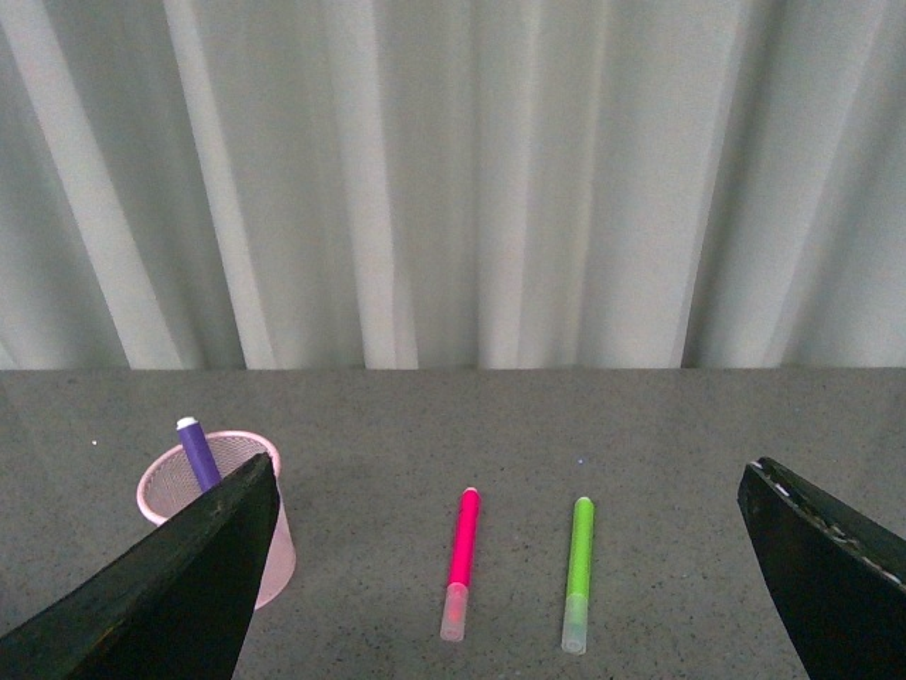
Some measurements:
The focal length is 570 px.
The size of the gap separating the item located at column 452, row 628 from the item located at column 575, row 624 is 6 centimetres.
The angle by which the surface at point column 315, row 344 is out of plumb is 2°.
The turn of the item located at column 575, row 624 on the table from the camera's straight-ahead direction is 15°.
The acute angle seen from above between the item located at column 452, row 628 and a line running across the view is 82°.
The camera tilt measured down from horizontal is 29°.
